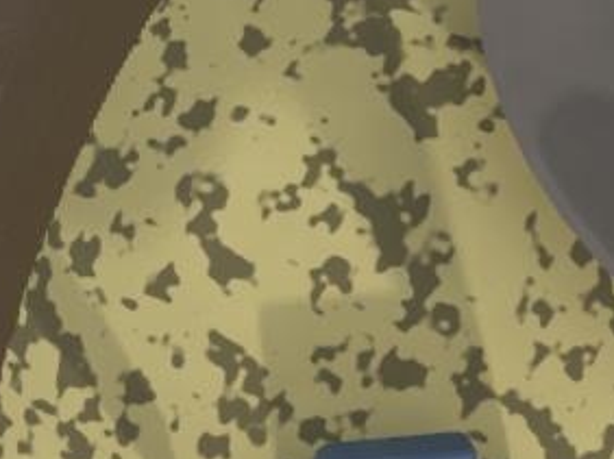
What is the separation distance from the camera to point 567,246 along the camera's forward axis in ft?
0.416

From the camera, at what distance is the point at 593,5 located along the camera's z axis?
0.129 m

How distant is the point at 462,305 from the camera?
0.128m

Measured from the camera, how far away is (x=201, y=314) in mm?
135

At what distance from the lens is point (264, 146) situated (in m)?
0.138

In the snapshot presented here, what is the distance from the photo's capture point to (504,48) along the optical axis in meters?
0.108

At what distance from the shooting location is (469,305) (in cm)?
12.8

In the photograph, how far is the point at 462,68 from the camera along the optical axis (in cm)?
13.4
